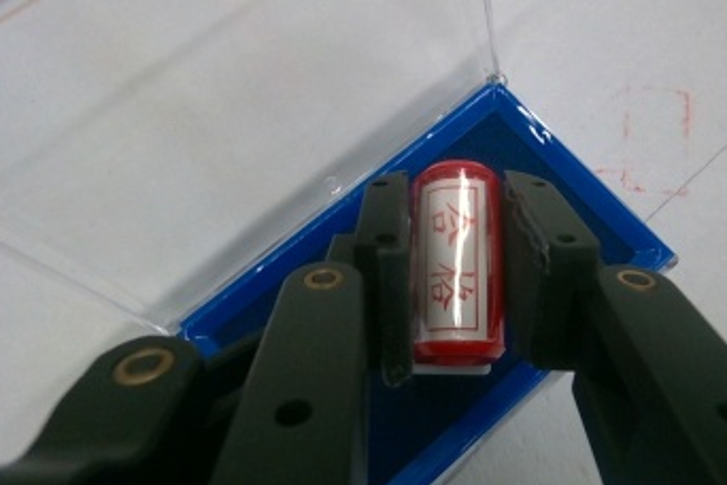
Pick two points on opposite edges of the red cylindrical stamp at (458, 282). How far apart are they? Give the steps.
Physical size ~ 4.7 cm
Opposite edges: (458, 160), (458, 364)
Apparent size = 364 - 160 = 204 px
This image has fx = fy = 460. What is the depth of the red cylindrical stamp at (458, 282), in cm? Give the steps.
Depth = focal length * physical size / apparent size = 460 * 4.7 / 204 = 10.6 cm
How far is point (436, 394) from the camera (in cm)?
13.4
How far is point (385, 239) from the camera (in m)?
0.089
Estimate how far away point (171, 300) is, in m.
0.156
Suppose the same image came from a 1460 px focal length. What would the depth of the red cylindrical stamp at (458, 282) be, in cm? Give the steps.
Depth = focal length * physical size / apparent size = 1460 * 4.7 / 204 = 33.6 cm
